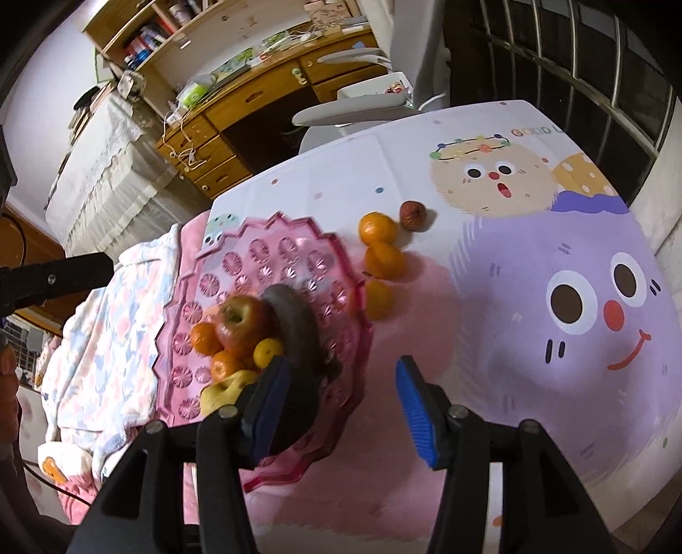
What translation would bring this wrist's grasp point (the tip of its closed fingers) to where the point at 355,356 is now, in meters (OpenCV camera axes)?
(0.008, 0.006, 0.047)

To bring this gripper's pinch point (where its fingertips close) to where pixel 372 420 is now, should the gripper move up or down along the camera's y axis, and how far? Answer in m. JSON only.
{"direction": "down", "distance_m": 0.080}

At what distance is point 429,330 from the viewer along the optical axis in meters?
0.233

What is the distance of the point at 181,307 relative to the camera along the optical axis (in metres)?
0.296

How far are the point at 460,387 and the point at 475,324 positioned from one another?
59mm

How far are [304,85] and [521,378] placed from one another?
4.054 feet

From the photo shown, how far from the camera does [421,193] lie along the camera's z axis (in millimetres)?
296

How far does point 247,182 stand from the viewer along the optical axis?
17.95 inches

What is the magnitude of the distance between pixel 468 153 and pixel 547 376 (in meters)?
0.298

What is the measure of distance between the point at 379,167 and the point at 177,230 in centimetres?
71.7

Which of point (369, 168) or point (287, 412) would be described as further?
point (369, 168)

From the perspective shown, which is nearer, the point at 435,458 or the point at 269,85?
the point at 435,458

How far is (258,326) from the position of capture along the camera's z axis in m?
0.246

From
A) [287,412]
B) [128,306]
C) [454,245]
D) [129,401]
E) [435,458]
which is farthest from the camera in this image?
[128,306]

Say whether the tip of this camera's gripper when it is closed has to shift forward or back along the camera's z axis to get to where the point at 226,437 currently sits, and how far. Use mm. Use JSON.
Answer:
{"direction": "back", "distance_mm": 65}

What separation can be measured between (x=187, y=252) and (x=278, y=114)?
121.4 cm

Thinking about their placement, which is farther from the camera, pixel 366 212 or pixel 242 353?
pixel 366 212

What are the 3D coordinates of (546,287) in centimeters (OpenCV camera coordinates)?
(20.2, -0.7, 20.1)

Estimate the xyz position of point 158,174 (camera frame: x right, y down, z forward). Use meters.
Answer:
(-1.028, -0.666, 1.080)

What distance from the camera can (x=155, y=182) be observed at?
1.066 m

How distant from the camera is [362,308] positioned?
0.190 metres

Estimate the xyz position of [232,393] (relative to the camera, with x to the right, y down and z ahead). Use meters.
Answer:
(-0.096, 0.087, 0.202)

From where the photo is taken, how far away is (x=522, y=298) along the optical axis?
0.681ft

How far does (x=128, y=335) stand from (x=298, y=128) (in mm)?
1381

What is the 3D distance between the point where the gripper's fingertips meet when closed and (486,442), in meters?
0.081

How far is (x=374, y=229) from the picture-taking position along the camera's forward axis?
0.257m

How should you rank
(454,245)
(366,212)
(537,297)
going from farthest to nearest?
(366,212) → (454,245) → (537,297)
